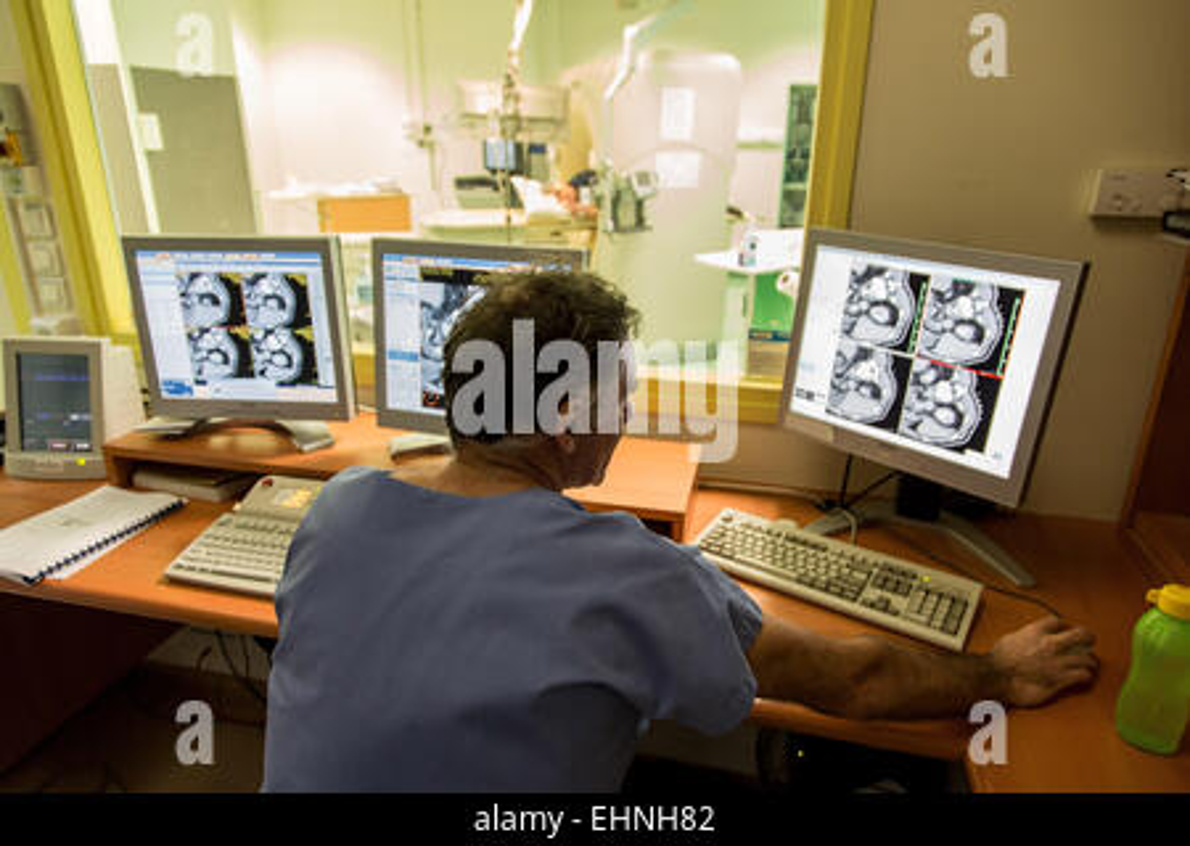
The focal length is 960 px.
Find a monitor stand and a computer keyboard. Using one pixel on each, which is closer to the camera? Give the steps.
Monitor stand: at (929, 516), depth ≈ 157.1 cm
Computer keyboard: at (844, 577), depth ≈ 138.7 cm
Compare the depths: 138.7 < 157.1
Answer: computer keyboard
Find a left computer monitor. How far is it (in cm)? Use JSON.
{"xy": [241, 331], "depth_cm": 168.1}
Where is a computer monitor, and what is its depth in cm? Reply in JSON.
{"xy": [929, 358], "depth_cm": 141.0}
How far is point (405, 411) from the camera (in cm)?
164.4
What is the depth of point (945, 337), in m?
1.388
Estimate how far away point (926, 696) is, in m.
1.144
